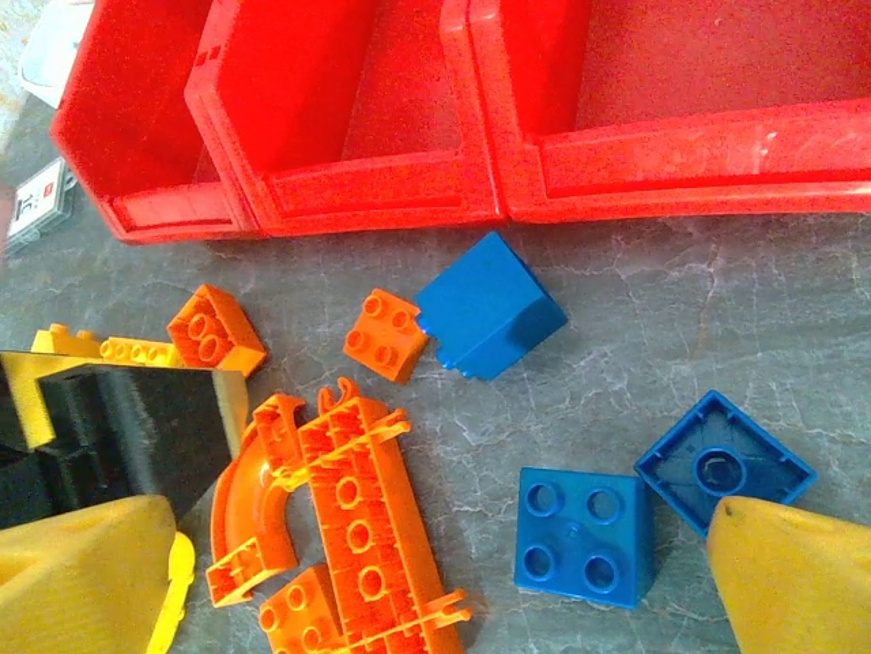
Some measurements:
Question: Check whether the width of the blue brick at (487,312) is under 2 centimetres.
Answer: No

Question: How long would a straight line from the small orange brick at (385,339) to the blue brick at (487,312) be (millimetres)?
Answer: Somewhere around 59 millimetres.

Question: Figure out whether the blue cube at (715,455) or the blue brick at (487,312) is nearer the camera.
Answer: The blue cube.

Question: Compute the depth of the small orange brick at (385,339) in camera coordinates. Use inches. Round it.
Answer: Close to 9 inches.

